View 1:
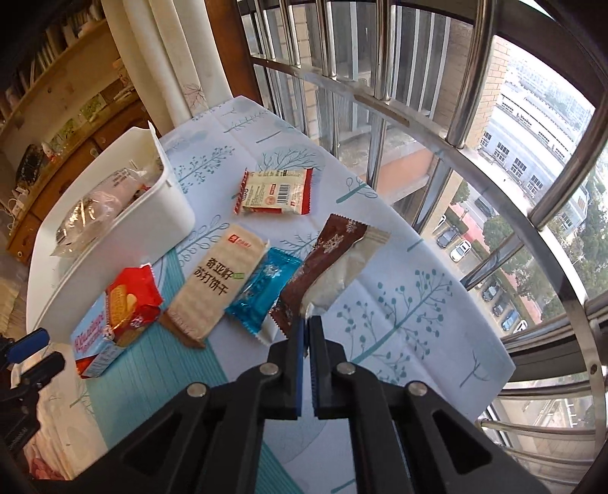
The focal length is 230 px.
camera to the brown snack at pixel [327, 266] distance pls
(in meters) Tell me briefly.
Somewhere near 0.126m.
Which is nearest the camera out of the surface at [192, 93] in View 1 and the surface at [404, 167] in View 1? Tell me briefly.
Looks like the surface at [192, 93] in View 1.
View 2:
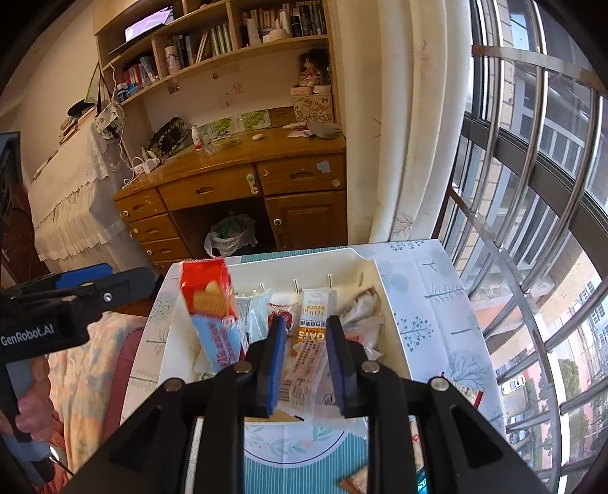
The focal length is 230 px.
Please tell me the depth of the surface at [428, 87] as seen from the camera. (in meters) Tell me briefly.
The camera is 0.209m from the surface at [428, 87].
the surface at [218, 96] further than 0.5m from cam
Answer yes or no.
Yes.
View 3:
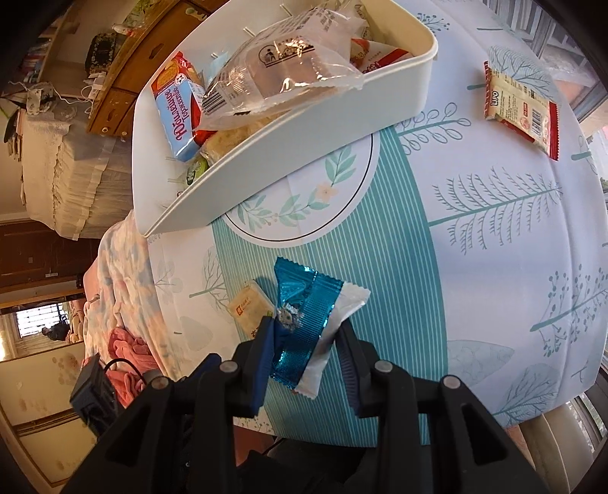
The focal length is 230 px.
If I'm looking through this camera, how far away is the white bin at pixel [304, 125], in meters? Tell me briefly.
It's roughly 0.128m from the lens.
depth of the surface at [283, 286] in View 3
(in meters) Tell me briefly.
Maybe 0.117m.
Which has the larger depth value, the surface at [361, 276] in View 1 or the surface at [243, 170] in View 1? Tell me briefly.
The surface at [243, 170] in View 1 is deeper.
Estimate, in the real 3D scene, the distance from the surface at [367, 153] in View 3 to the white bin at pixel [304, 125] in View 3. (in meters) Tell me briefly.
I'd say 0.075m.
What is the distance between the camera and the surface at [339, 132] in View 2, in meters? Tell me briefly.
About 0.851m.
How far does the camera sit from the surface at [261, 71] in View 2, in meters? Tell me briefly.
Close to 0.906m.
